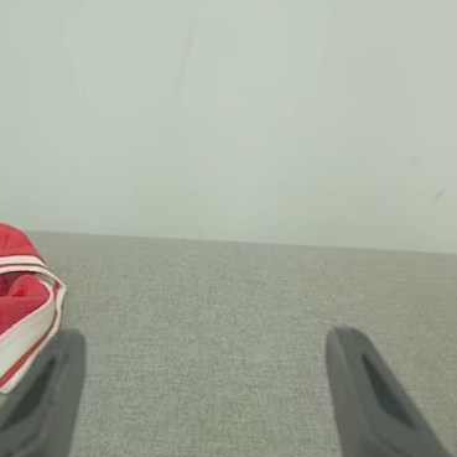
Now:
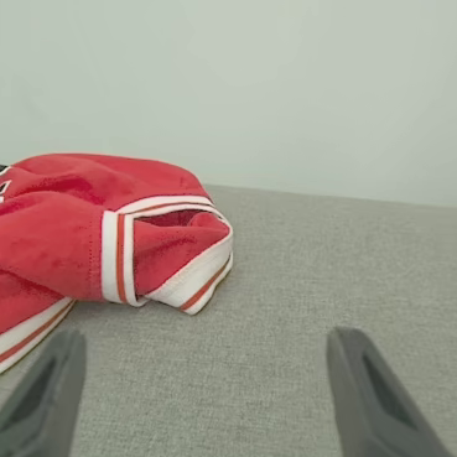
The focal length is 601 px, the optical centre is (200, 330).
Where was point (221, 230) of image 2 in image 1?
[37, 298]
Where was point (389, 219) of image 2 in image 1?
[234, 266]
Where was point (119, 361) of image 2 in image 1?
out of view
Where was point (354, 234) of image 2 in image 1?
[196, 286]
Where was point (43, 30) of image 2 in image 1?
out of view
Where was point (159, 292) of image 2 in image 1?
out of view
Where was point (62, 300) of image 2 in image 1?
out of view
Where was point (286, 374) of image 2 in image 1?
out of view
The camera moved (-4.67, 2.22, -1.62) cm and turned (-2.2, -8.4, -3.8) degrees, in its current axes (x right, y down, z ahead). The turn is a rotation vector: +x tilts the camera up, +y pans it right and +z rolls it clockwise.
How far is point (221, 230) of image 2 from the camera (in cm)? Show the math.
Same point in image 1: (37, 298)
Lens distortion: small
With the camera's turn undone = (37, 298) rotated by (2.2, 8.4, 3.8) degrees = (131, 268)
Shift in x = 131 - 221 = -90 px
Pixels from centre = 131 - 200 = -69 px
Depth = (focal length * move right - pixels from centre * move ahead) / shift = (601 * (-4.67) - (-69) * (-1.62)) / (-90) = (-2806.67 - 111.78) / (-90) = -2918.45 / (-90) = 32.4 cm
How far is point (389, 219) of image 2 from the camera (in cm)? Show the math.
Same point in image 1: (234, 266)
Lens distortion: small
With the camera's turn undone = (234, 266) rotated by (2.2, 8.4, 3.8) degrees = (329, 246)
Shift in x = 329 - 389 = -60 px
Pixels from centre = 329 - 200 = 129 px
Depth = (focal length * move right - pixels from centre * move ahead) / shift = (601 * (-4.67) - 129 * (-1.62)) / (-60) = (-2806.67 - (-208.98)) / (-60) = -2597.69 / (-60) = 43.3 cm
